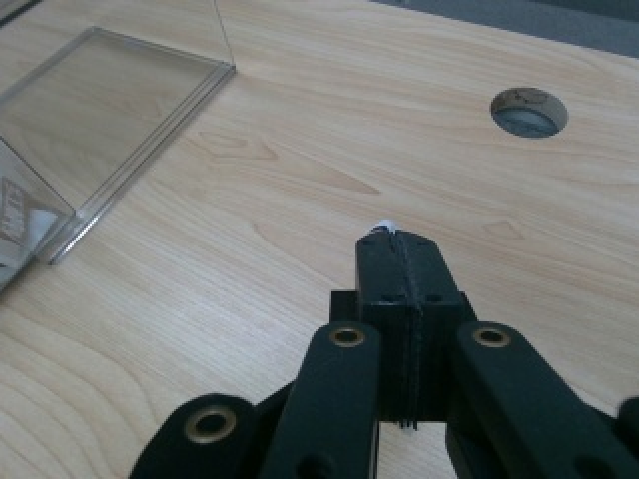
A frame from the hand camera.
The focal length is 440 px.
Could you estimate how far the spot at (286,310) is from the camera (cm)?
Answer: Around 22.3 centimeters.
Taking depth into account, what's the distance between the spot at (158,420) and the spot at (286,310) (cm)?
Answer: My estimate is 7.5 centimeters.
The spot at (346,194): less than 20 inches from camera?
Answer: Yes
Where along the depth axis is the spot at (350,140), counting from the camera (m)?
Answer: The depth is 0.281 meters.
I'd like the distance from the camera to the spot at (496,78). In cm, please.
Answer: Depth: 29.6 centimeters.
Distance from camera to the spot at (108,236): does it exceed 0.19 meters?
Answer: Yes
